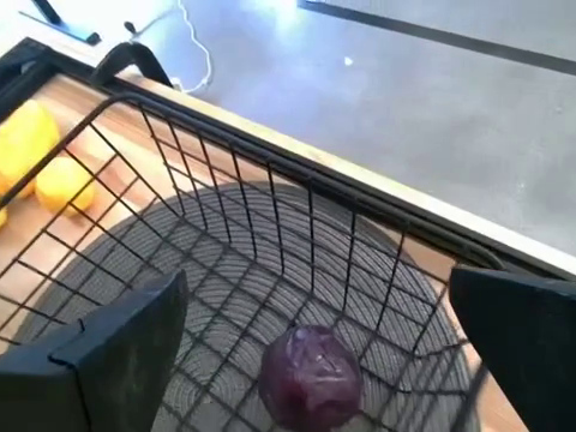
### Seen from the camera, which is farther off, the point at (322, 397) or the point at (292, 23)?
The point at (292, 23) sits farther back.

### From the camera, how far is the point at (297, 346) in centimeters? No need to be exact.
About 24 cm from the camera.

### Compare the depth of the point at (562, 126) and the point at (21, 352). Which is farther?
The more distant is the point at (562, 126).

### What depth does the camera see the point at (484, 402) at in centimeters? No need to be exact.
I'd estimate 26 cm.

### Estimate the camera's range to the point at (241, 166). Report lengths in centimeters. No need to be exact.
The point at (241, 166) sits about 39 cm away.

### What is the true 3D distance from the point at (297, 346) to the point at (21, 352) in centimeters? No need to be exact.
Straight line: 19 cm.

